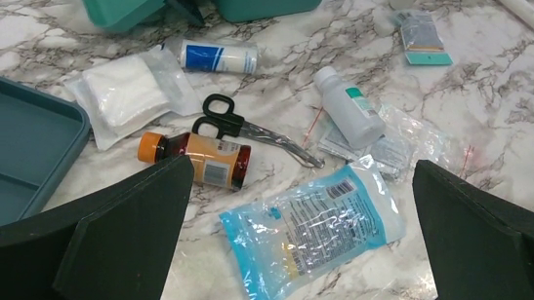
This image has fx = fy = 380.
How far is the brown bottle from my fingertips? 8.5 in
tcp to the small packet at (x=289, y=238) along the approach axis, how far 2.6 in
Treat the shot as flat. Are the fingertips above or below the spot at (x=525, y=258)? Above
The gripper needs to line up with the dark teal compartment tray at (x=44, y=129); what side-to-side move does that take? Left 9.9 in
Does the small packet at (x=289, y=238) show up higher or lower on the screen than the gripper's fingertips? Lower
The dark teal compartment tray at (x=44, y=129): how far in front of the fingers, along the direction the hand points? 5.7 in
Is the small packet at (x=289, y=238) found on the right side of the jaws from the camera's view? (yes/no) No
